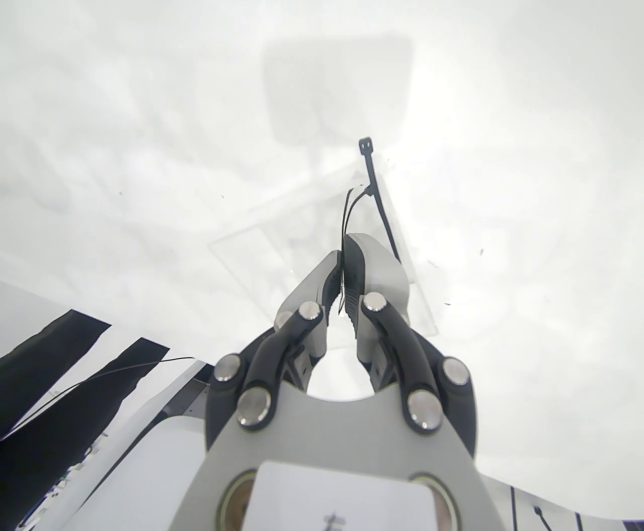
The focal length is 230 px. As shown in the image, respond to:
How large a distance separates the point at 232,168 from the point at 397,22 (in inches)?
4.22

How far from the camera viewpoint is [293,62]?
0.338 ft

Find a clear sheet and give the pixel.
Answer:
[261,250]

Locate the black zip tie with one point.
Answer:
(376,192)

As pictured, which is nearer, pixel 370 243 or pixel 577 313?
pixel 370 243

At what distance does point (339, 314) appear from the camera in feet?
0.59

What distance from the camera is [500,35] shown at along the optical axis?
88mm

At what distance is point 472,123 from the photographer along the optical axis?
0.343 ft

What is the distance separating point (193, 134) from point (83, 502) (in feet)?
1.28

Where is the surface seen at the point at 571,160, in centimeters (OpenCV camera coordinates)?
(10.9, -4.2, 10.6)

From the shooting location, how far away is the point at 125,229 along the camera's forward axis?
174 mm

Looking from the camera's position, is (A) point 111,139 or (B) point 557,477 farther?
(B) point 557,477

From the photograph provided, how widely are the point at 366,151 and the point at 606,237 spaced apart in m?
0.14

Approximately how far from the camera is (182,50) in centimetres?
10.7

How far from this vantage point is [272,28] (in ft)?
0.32

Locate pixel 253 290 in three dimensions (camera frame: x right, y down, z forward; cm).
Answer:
(-7.4, 3.5, 18.8)

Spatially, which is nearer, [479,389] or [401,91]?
[401,91]

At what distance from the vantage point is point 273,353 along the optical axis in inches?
2.79

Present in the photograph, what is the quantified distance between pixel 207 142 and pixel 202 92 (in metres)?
0.02
